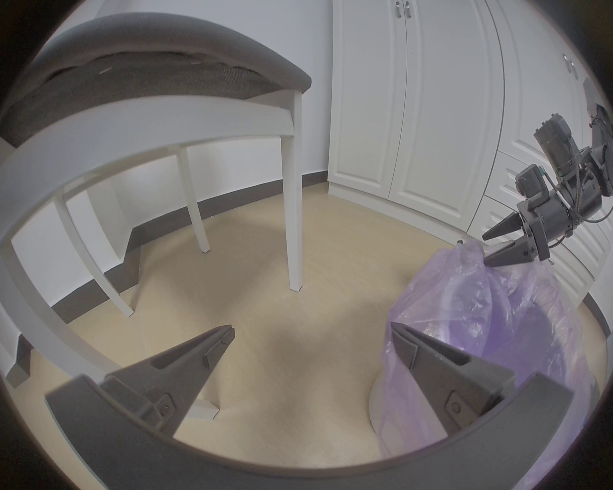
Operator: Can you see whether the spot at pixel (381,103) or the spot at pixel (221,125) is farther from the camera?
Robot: the spot at pixel (381,103)
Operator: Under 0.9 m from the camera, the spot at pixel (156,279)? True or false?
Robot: true
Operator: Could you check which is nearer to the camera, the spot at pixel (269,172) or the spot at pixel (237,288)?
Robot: the spot at pixel (237,288)
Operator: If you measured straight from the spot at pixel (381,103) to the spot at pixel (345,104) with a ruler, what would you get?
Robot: 0.200 m
